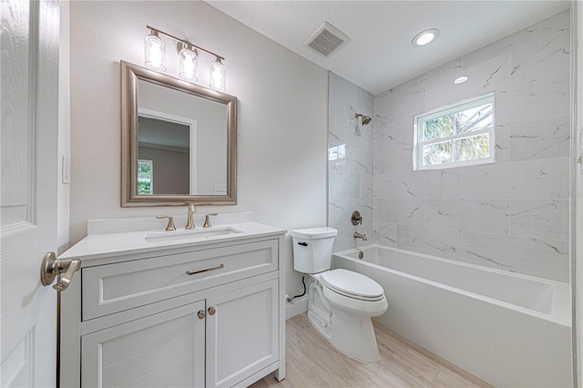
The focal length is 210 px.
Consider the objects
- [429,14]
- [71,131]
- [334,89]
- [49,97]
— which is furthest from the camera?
[334,89]

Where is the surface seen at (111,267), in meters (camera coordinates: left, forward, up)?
(0.66, 0.76, -0.27)

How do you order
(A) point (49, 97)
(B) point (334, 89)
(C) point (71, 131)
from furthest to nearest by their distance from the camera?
1. (B) point (334, 89)
2. (C) point (71, 131)
3. (A) point (49, 97)

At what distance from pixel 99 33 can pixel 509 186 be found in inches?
117

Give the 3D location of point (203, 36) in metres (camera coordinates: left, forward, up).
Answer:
(0.61, 1.43, 1.09)

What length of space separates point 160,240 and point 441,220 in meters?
2.41

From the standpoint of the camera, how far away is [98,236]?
1044 millimetres

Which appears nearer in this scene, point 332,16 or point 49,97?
point 49,97

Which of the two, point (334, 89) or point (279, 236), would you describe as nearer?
point (279, 236)

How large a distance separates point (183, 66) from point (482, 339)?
252cm

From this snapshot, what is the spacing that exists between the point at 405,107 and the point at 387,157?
57 centimetres

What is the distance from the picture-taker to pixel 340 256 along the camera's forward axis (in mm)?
2080

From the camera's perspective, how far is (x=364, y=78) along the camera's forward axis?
231 cm

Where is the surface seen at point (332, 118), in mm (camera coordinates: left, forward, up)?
(-428, 2191, 794)

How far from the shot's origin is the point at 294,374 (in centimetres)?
129

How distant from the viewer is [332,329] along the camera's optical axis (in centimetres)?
156

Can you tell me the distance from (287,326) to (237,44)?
7.56 ft

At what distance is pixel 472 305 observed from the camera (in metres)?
1.33

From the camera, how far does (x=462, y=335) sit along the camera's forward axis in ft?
4.43

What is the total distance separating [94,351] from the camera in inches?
29.1

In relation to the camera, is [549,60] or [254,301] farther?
[549,60]

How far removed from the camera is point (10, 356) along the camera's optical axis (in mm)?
320

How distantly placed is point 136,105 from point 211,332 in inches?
51.1
